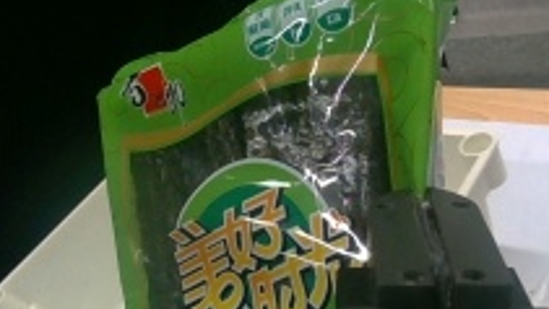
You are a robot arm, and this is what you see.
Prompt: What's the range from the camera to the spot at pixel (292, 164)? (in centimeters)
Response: Its depth is about 12.8 centimeters.

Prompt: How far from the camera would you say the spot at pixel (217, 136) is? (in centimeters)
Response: I'd estimate 14.2 centimeters.

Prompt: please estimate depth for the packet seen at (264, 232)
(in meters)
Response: It's 0.129 meters away.

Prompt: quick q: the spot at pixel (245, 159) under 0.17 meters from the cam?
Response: yes

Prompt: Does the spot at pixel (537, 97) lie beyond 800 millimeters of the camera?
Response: no

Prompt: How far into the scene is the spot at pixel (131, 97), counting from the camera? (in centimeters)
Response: Somewhere near 15.9 centimeters.

